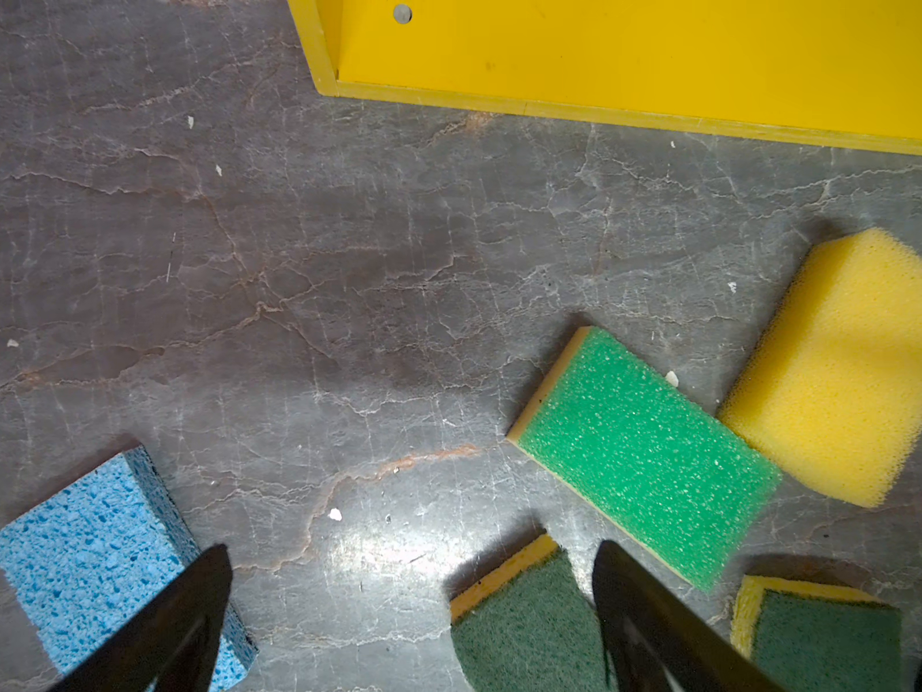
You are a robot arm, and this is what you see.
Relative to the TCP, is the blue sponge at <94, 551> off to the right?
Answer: no
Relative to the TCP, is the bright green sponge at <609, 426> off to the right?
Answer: yes
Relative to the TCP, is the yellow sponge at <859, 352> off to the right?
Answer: yes
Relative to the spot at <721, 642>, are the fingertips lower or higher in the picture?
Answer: higher
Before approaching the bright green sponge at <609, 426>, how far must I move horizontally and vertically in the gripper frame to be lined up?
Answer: right: 3.8 inches, then down: 1.2 inches
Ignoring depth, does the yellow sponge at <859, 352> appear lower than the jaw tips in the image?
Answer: no
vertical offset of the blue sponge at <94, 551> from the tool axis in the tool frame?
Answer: down: 3.2 inches
